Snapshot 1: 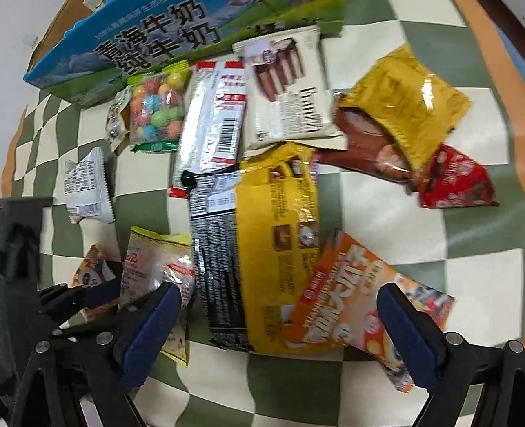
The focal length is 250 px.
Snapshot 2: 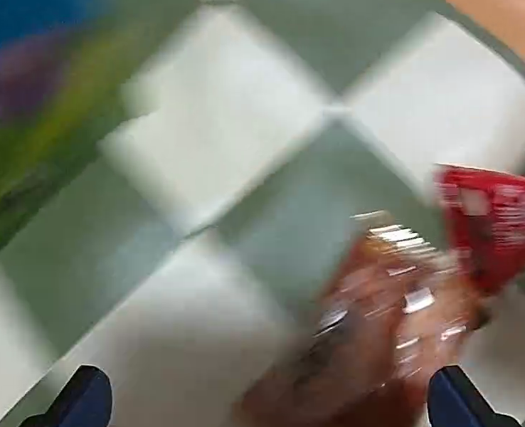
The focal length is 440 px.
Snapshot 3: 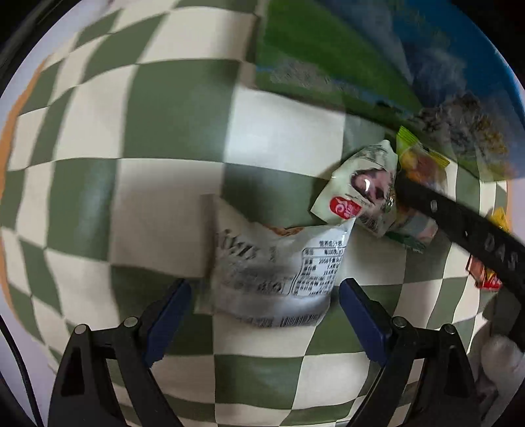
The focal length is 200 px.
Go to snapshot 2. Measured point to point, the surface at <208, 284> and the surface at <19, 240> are 8 cm apart.
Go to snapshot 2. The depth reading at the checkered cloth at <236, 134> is 16 cm.
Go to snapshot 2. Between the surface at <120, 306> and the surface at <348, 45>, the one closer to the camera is the surface at <120, 306>.
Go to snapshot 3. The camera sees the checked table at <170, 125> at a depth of 10 cm.
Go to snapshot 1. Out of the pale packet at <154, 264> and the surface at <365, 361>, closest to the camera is the surface at <365, 361>.
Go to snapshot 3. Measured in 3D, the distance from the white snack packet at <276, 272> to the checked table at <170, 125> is 11 cm.
